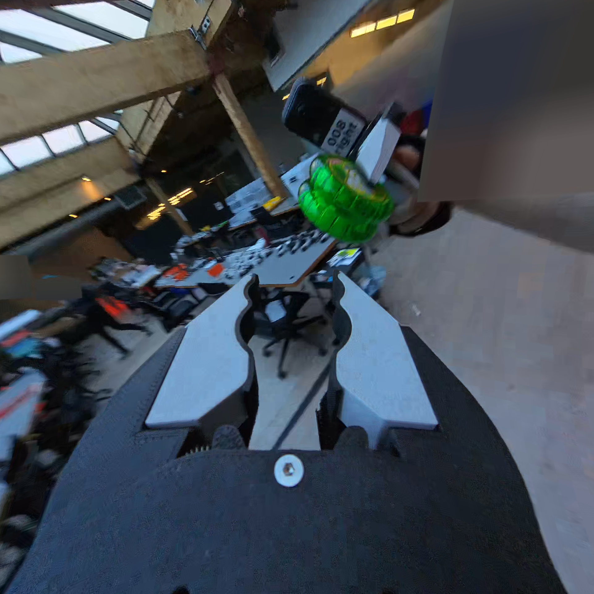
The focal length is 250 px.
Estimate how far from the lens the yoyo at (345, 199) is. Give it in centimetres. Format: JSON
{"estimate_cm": 13.4}
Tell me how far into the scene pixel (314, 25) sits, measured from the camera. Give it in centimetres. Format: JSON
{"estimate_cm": 393.1}
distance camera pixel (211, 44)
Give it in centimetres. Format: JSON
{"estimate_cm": 374.0}
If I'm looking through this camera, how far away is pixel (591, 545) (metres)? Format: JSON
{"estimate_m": 0.805}
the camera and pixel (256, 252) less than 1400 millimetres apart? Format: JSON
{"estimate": false}
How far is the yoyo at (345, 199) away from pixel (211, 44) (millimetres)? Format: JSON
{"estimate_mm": 5360}
